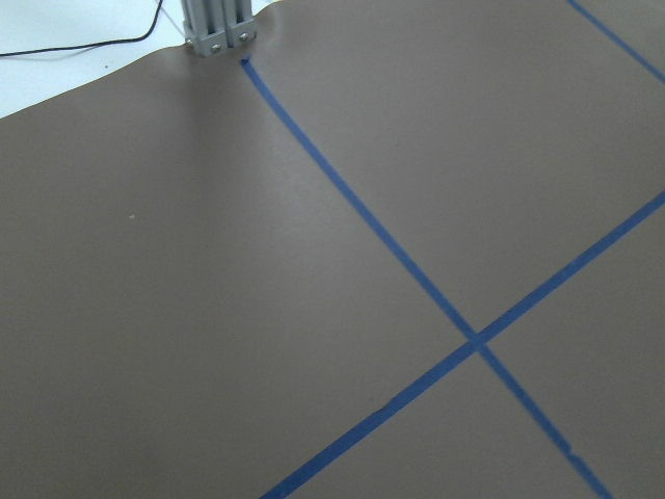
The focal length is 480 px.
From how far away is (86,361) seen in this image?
35.2 cm

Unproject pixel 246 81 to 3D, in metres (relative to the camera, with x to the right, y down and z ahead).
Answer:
(-0.085, -0.168, 0.476)

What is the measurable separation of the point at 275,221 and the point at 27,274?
19.8cm

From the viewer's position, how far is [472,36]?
534 mm

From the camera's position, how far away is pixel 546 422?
14.35 inches

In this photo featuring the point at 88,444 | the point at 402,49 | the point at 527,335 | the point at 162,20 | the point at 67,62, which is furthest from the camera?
the point at 162,20

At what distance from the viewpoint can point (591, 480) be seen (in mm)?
350

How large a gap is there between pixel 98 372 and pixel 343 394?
179 mm

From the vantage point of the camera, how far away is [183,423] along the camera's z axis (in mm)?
341

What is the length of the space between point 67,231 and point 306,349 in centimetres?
21.8

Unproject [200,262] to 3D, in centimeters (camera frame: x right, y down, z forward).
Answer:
(-10.8, 0.9, 39.3)

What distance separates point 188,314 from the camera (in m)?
0.37

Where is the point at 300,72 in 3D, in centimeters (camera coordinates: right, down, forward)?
(-3.2, -18.1, 48.8)

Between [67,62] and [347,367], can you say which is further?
[67,62]

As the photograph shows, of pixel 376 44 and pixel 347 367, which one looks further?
pixel 376 44

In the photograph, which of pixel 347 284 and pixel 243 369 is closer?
pixel 243 369

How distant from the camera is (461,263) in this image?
414 millimetres

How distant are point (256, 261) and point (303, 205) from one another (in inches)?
2.64

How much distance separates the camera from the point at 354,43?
0.51m

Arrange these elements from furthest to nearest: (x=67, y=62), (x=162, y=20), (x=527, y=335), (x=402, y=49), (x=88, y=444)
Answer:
(x=162, y=20) → (x=67, y=62) → (x=402, y=49) → (x=527, y=335) → (x=88, y=444)

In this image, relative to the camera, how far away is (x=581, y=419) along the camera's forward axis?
14.48 inches

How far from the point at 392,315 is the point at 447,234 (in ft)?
0.30

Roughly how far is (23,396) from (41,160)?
20.1 cm
